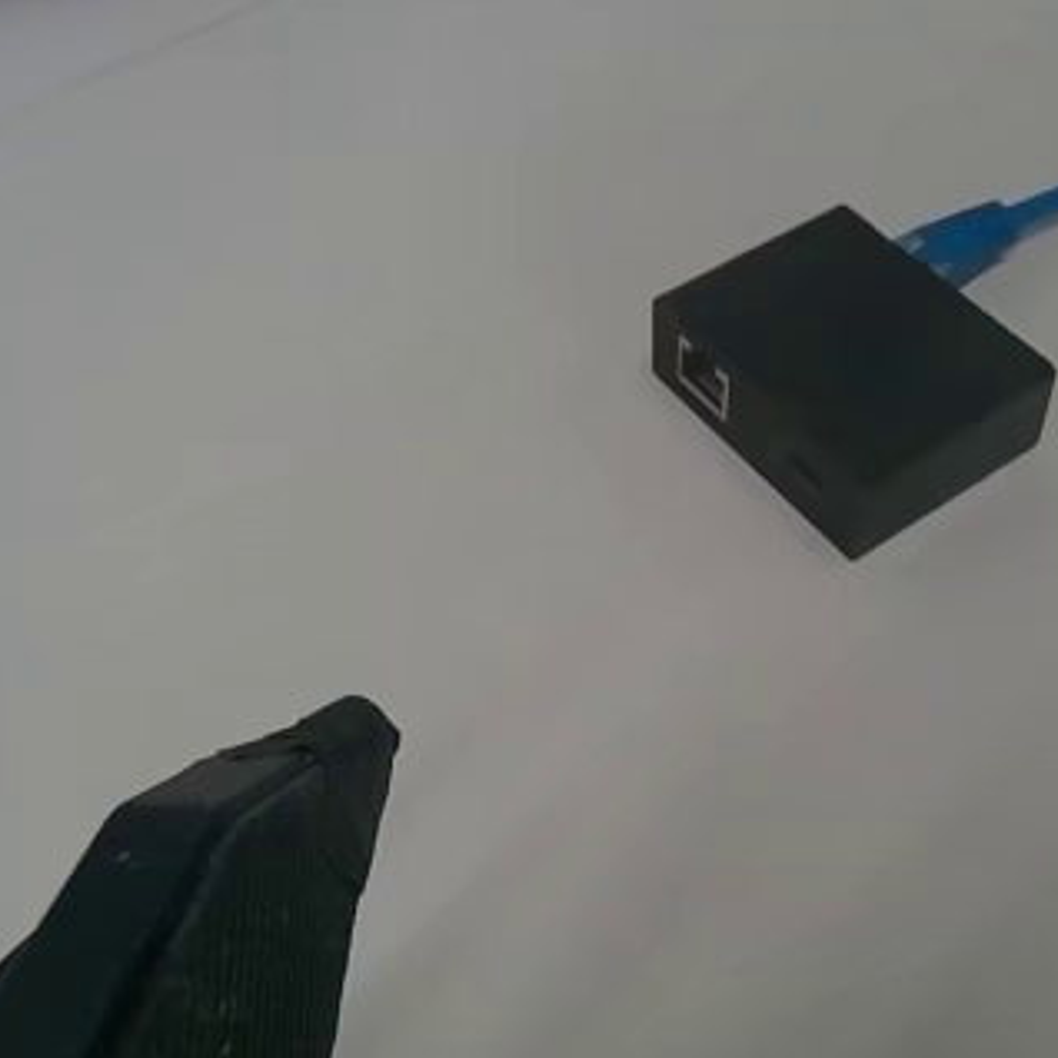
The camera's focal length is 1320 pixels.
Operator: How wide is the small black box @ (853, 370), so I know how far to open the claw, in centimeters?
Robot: 6.0 centimeters.
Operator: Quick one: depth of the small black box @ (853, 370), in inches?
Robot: 9.0 inches.
